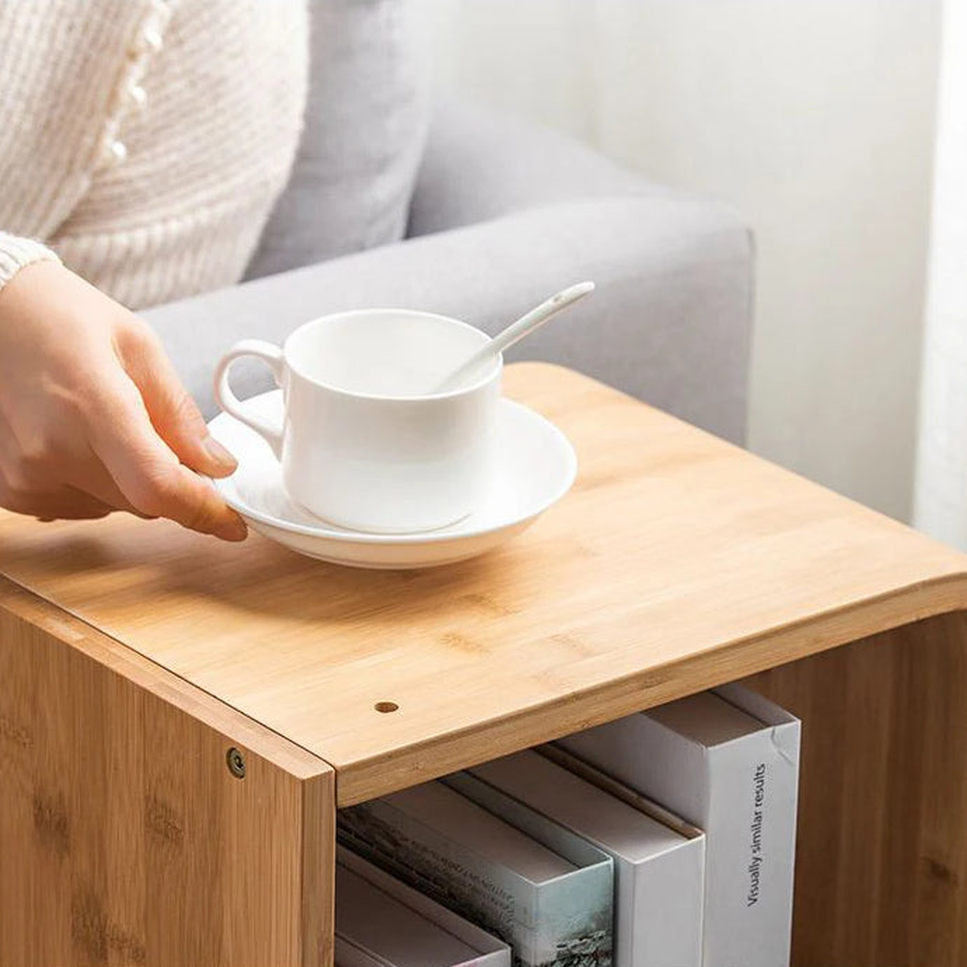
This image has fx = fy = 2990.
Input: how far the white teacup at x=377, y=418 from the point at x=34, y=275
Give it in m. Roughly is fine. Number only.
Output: 0.2
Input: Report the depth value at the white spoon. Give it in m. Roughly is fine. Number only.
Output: 1.2
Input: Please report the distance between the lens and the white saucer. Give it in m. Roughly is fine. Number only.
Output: 1.2
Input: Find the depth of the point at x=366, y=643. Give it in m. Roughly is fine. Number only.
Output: 1.2
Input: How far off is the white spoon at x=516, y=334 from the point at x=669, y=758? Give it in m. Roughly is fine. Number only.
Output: 0.2
